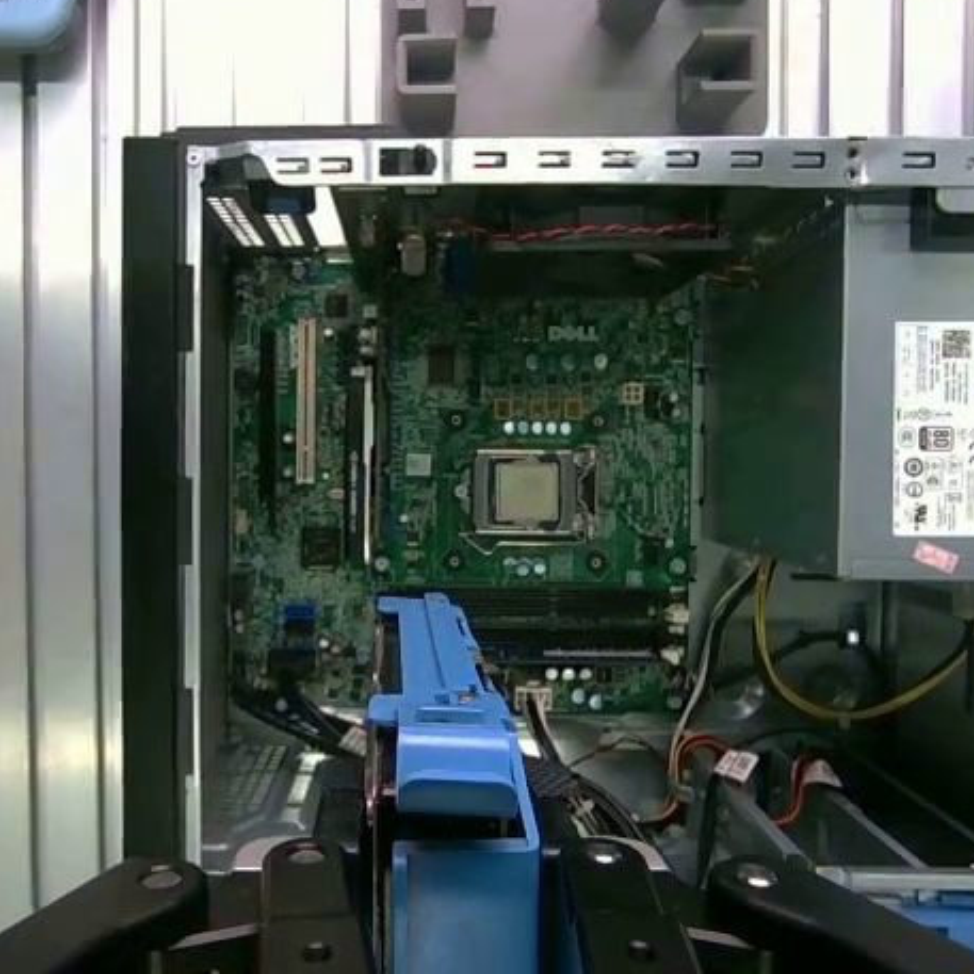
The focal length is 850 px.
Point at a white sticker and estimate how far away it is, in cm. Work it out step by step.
Position in the image: (955, 365)
Opposite edges: (953, 322), (953, 536)
Span in pixels = 536 − 322 = 214 px
Physical span ≈ 7.7 cm
Distance from the camera = focal length × physical span / span in pixels = 850 × 7.7 / 214 = 30.6 cm
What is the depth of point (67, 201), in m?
0.47
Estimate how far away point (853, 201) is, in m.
0.30
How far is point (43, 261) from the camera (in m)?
0.47
